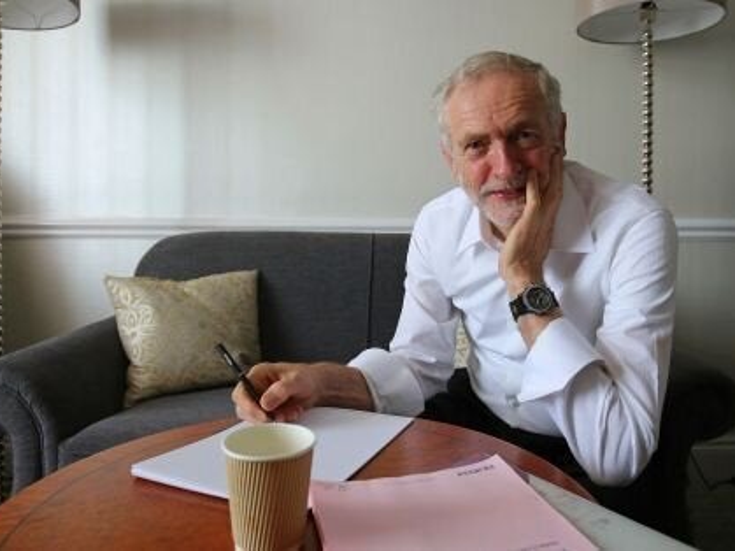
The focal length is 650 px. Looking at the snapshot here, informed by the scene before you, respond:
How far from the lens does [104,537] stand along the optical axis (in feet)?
1.89

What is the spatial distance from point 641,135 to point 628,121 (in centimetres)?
6

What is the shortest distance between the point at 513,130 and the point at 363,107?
1151 millimetres

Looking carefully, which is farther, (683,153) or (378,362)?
(683,153)

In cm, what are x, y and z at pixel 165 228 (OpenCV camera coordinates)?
(-67, -15, 216)

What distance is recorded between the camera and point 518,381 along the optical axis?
117 cm

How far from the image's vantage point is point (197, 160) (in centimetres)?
216

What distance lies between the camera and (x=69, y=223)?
7.04 ft

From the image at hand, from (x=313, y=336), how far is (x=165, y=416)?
519 millimetres

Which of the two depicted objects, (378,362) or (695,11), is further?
(695,11)

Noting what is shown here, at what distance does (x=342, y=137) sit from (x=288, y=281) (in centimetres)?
56

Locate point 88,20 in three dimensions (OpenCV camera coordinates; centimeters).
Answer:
(-92, -84, 213)

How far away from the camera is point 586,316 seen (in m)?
1.11

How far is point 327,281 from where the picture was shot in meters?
1.88

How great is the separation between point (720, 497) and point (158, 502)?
2001 millimetres

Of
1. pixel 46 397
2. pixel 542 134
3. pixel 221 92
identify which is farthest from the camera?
pixel 221 92

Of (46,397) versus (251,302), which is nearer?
(46,397)

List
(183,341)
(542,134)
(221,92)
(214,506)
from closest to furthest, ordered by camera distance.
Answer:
(214,506) → (542,134) → (183,341) → (221,92)

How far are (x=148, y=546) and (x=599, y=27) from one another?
1.93 metres

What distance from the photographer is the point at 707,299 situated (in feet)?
7.22

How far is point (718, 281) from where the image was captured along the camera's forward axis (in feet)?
7.20

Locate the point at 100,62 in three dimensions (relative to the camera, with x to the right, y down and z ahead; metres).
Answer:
(-0.88, -0.70, 2.14)

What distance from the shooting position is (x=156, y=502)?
65cm
